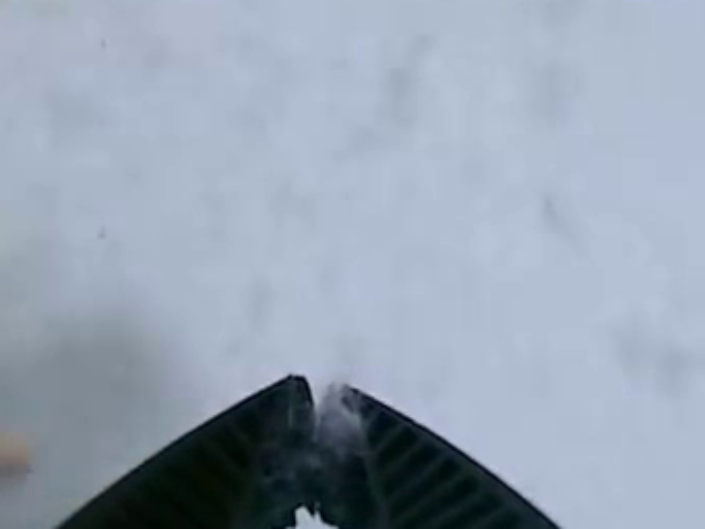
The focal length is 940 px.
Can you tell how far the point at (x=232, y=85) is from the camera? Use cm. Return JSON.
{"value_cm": 16.8}
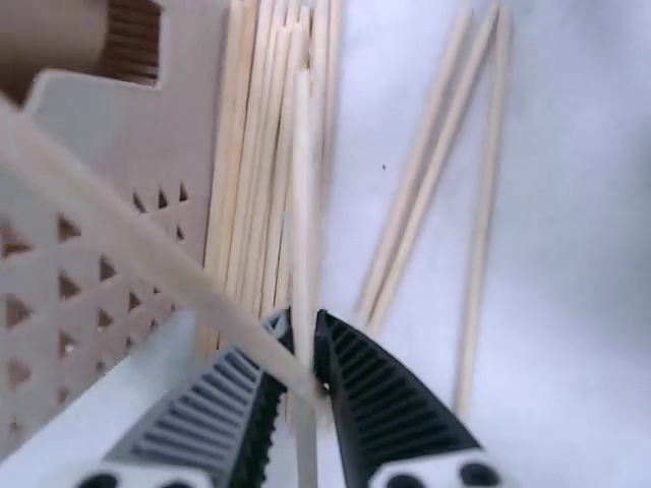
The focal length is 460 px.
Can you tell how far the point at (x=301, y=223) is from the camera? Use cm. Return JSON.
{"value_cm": 12.1}
